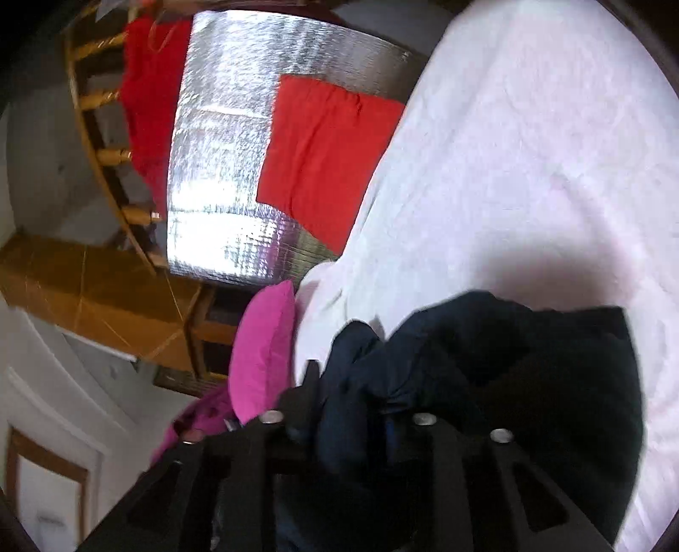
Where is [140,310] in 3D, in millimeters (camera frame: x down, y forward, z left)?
(50, 806, 805)

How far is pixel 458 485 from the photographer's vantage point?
49 mm

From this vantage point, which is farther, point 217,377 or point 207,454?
point 217,377

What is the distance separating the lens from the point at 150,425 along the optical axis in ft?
9.584

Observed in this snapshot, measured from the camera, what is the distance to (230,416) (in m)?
0.777

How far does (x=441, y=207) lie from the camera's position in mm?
220

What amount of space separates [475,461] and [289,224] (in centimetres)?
85.7

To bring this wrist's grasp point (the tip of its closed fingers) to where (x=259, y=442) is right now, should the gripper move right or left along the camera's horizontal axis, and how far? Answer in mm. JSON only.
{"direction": "left", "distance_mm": 27}

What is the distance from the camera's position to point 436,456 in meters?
0.061

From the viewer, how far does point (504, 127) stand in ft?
0.461

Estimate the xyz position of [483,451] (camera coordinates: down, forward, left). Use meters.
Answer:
(0.048, 0.063, -0.044)

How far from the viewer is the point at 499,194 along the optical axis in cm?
14.9

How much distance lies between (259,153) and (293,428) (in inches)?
30.42

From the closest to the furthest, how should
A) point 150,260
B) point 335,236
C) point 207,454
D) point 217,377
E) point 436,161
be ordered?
point 207,454
point 436,161
point 335,236
point 150,260
point 217,377

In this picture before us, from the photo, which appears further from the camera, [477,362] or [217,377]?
[217,377]

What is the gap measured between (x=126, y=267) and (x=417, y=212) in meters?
1.269

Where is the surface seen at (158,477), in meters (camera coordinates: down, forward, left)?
(0.051, 0.046, 0.053)

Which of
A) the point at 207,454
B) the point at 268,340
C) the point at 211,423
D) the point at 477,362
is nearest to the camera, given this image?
the point at 207,454

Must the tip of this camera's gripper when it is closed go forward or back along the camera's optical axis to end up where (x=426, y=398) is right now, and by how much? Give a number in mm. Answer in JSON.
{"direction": "back", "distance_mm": 35}

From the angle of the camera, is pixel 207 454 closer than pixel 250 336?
Yes

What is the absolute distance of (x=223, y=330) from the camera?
2.950 feet

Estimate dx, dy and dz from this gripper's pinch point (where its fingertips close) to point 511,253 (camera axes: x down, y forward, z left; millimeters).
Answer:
(-64, 8, -103)

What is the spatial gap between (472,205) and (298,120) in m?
0.544

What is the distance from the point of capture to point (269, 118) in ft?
1.900

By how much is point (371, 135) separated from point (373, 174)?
0.346ft

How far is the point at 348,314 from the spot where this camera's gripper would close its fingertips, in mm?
306

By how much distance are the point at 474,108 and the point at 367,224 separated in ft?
0.877
